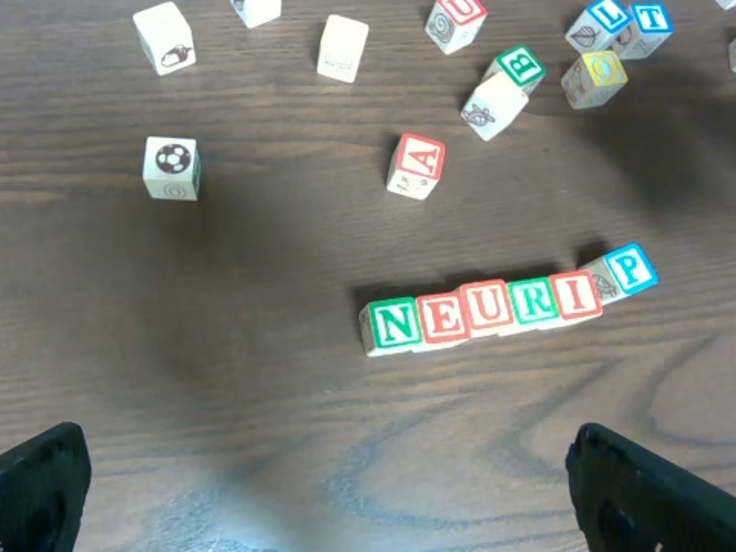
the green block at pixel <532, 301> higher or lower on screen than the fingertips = higher
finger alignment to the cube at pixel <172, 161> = 94 mm left, 1 mm up
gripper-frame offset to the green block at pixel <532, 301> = 131 mm right, 78 mm down, 202 mm forward
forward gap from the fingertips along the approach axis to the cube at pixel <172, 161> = 237 mm
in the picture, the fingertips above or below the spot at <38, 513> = above
